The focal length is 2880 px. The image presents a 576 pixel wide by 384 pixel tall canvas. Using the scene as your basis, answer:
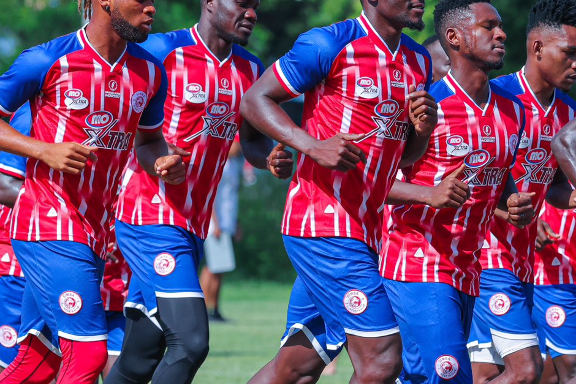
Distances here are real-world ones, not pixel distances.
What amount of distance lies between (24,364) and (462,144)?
240 centimetres

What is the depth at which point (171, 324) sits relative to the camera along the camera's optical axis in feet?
44.3

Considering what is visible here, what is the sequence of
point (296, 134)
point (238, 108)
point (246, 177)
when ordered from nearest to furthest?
point (296, 134), point (238, 108), point (246, 177)

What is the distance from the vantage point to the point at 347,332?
41.3ft

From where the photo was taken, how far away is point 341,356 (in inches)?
1446

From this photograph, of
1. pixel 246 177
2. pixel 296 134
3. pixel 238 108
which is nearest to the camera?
pixel 296 134

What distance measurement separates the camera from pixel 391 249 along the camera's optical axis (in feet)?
44.4

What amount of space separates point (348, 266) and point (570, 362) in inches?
146

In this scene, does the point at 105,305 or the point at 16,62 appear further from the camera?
the point at 105,305

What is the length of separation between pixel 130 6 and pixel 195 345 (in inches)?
63.1

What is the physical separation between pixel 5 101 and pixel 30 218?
1.75ft

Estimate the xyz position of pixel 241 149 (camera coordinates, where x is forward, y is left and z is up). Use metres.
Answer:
(15.67, 0.25, 0.23)

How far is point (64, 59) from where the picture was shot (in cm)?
1314

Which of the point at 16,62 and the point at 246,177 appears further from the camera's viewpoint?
the point at 246,177

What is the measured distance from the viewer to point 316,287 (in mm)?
12759

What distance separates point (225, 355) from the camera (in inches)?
1291

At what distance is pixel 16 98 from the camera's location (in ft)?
42.6

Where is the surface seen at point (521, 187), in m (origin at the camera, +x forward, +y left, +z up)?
(15.73, -1.27, 0.02)

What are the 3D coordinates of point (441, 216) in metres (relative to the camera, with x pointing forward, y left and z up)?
(13.52, -0.72, -0.12)

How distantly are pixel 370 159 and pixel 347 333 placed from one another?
2.77 feet

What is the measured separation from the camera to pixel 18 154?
41.6ft

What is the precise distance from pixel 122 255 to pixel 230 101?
3.37 ft

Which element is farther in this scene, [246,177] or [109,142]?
[246,177]
